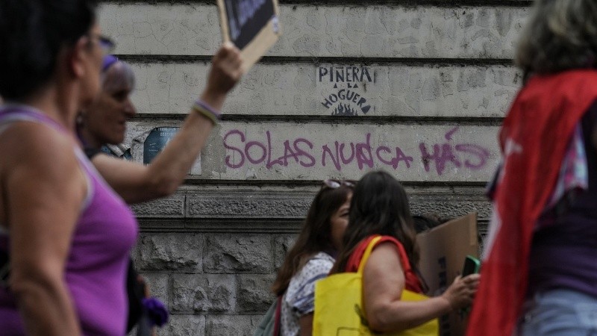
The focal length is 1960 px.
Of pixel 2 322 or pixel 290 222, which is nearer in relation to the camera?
pixel 2 322

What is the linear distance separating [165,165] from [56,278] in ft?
4.41

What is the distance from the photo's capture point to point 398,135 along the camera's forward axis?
15112 millimetres

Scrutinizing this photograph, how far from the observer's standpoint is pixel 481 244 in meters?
14.4

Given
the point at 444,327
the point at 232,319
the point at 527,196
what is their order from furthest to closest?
the point at 232,319, the point at 444,327, the point at 527,196

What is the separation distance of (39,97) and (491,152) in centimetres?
1144

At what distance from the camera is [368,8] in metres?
15.3

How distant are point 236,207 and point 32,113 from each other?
35.5ft

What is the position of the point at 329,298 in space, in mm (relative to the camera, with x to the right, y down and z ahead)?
(116, 488, 7344)

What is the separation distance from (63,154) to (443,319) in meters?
4.10

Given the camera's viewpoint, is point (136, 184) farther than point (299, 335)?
No

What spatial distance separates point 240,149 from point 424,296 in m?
7.66

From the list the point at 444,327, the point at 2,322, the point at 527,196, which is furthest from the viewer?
the point at 444,327

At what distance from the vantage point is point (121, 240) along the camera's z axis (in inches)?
159

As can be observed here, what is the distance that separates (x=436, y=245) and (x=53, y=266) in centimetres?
413

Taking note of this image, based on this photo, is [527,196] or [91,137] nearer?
[527,196]

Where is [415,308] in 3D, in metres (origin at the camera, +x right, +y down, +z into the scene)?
(0.42, 0.50, 7.00)

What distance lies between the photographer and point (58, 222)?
12.0 ft

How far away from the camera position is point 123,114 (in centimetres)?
578

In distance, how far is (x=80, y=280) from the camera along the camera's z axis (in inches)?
155

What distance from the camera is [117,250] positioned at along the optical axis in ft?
13.2

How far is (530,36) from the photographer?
4.89 meters

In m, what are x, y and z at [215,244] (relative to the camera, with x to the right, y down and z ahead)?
(-0.62, 0.57, 14.62)
